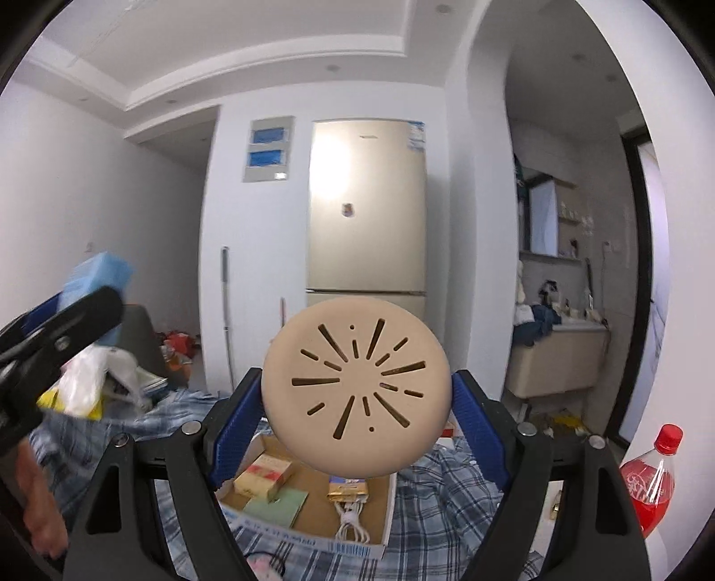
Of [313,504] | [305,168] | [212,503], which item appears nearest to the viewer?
[212,503]

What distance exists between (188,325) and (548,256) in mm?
4024

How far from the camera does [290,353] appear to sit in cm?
10.5

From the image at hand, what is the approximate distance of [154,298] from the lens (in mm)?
2597

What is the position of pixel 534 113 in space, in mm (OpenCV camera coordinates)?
(1326, -1375, 1371)

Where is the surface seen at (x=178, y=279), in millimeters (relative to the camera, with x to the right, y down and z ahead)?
(-2285, -247, 2991)

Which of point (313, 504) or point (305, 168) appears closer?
point (313, 504)

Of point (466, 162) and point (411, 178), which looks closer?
point (411, 178)

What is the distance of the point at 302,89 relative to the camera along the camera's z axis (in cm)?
157.0

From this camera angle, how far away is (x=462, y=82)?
1.139m

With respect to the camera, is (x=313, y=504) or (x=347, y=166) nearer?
(x=313, y=504)

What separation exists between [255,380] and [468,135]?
157.3cm

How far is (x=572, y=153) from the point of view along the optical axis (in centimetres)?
148.0

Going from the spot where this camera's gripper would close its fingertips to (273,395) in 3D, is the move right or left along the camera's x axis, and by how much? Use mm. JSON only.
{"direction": "left", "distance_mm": 32}

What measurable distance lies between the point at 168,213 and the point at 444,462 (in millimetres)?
3616

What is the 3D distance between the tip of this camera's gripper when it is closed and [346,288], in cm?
106.6

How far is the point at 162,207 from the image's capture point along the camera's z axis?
2.575 m

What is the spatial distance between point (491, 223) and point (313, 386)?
4.439 ft

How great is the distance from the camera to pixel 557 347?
1194 mm

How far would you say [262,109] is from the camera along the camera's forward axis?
1599 mm

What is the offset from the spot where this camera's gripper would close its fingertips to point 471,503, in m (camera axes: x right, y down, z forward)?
(0.151, 0.233, 0.135)

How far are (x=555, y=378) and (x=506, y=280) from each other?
68.1cm

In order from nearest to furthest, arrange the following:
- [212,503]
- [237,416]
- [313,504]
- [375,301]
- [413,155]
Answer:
[212,503] < [237,416] < [375,301] < [313,504] < [413,155]

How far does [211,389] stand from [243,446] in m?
2.156

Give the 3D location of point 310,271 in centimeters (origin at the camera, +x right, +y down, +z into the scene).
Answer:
(-20.3, -11.6, 119.4)

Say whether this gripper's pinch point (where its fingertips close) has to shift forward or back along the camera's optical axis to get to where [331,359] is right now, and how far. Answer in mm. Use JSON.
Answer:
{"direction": "back", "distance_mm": 23}

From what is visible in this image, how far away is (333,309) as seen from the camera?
11.8cm
